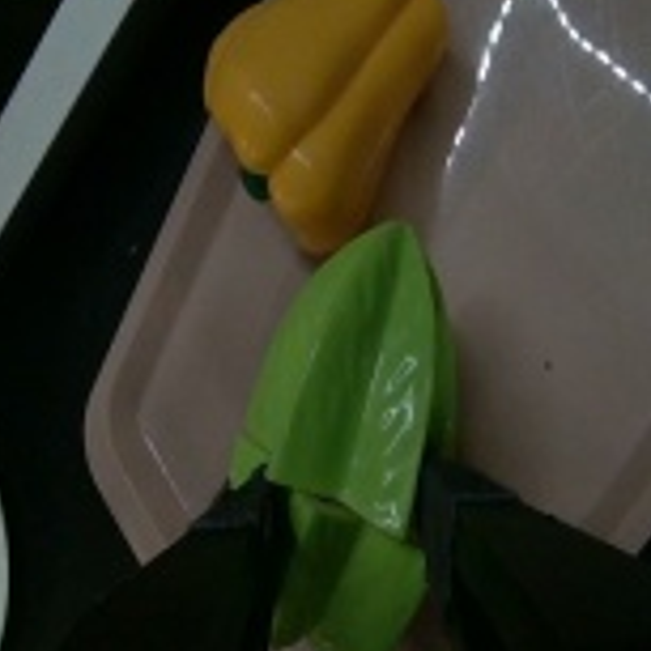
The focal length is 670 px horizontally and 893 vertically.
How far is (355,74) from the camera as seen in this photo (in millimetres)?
174

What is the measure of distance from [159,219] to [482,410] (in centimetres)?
12.3

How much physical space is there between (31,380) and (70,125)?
0.258 feet

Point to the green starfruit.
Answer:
[363, 444]

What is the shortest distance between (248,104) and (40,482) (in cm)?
15.4

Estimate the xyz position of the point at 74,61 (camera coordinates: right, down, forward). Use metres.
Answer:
(-0.082, -0.064, 0.224)

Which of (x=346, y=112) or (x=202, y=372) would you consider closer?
(x=346, y=112)

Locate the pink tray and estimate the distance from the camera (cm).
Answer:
(644, 231), 16.9 cm

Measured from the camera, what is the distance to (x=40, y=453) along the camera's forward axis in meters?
0.257

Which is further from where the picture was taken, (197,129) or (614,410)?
(197,129)

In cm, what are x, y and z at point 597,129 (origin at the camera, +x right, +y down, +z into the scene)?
(7.0, -3.7, 17.5)

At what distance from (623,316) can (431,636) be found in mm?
83

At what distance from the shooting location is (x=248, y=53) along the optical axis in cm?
17.1

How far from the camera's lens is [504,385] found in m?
0.182

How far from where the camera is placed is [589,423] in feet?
0.567

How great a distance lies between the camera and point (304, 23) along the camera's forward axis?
0.565 feet

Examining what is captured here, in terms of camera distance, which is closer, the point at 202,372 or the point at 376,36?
the point at 376,36

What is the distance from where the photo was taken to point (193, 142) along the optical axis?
23.2 centimetres

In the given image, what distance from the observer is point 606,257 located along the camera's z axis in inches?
6.79
